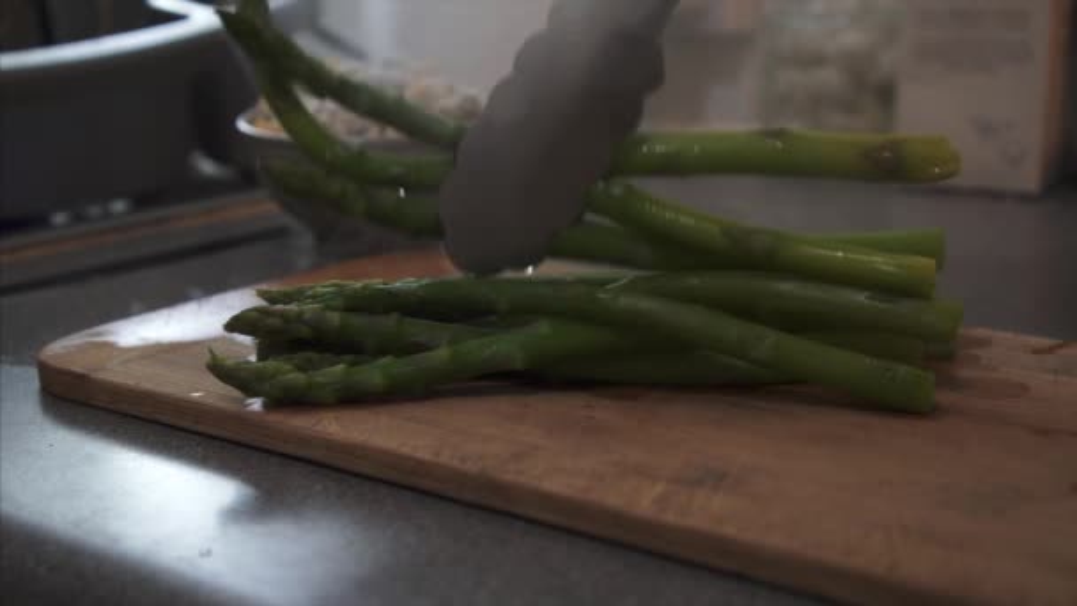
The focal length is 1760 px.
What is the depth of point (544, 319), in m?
0.44
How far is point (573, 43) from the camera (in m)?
0.45
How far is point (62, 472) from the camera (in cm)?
41.8
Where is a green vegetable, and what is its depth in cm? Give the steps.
Location: (716, 293)
Opposite edges: (259, 293), (960, 309)
Size in pixels = √((960 − 259)² + (309 − 293)²) = 701 px
Physical size ≈ 17.4 cm
Distance = focal length × physical size ÷ size in pixels = 1760 × 17.4 ÷ 701 = 43.7 cm
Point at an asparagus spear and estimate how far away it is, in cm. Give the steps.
Location: (620, 208)
Opposite edges: (270, 101), (929, 287)
Size in pixels = √((929 − 270)² + (287 − 101)²) = 685 px
Physical size ≈ 17.1 cm
Distance = focal length × physical size ÷ size in pixels = 1760 × 17.1 ÷ 685 = 43.9 cm
